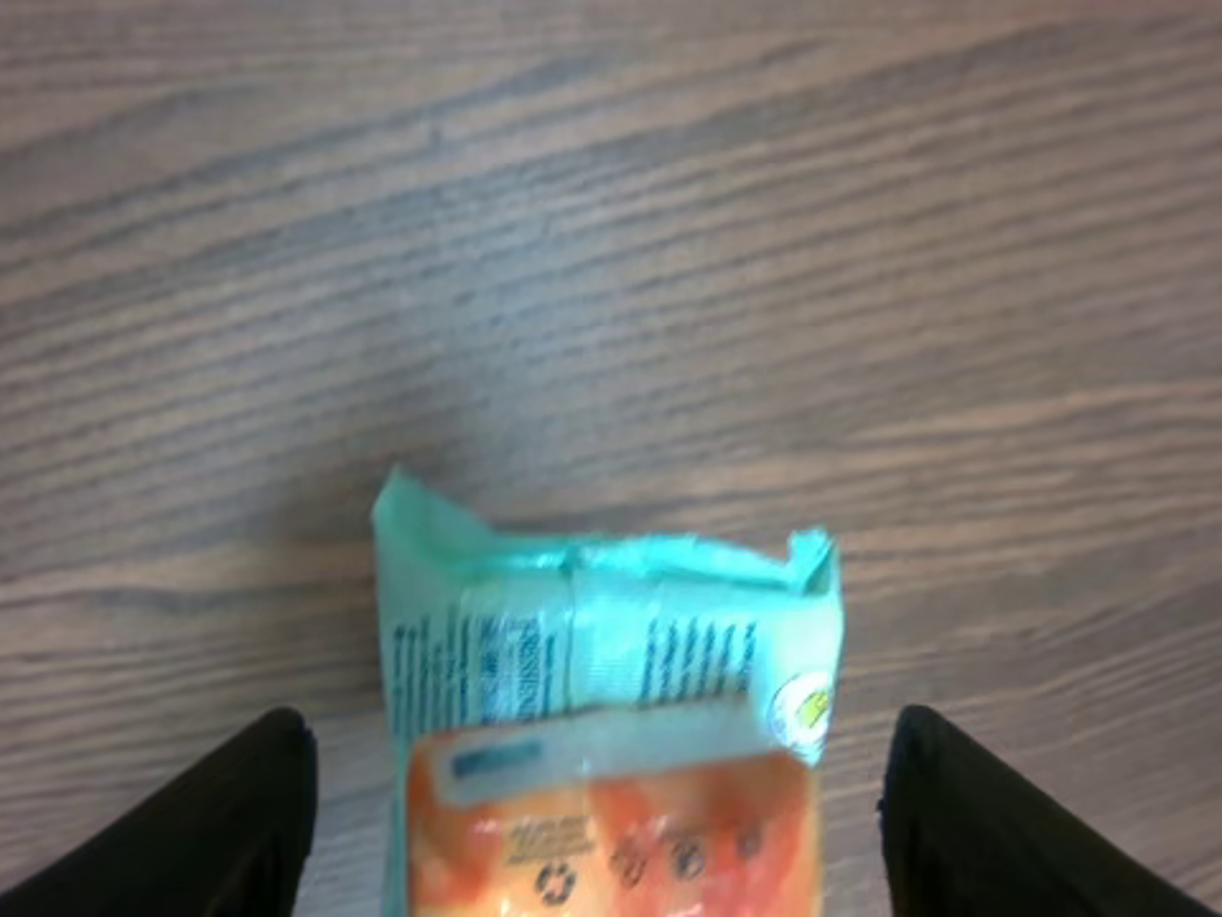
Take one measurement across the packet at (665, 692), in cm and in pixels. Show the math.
Real span ≈ 6.9 cm
Opposite edges: (385, 692), (833, 692)
Span in pixels = 833 - 385 = 448 px
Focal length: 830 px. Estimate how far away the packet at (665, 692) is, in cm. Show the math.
Distance = focal length * real span / span in pixels = 830 * 6.9 / 448 = 12.8 cm
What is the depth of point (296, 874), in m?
0.091
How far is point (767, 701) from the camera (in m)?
0.126
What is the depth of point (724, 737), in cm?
11.4
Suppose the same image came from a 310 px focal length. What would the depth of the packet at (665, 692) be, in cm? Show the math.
Distance = focal length * real span / span in pixels = 310 * 6.9 / 448 = 4.8 cm
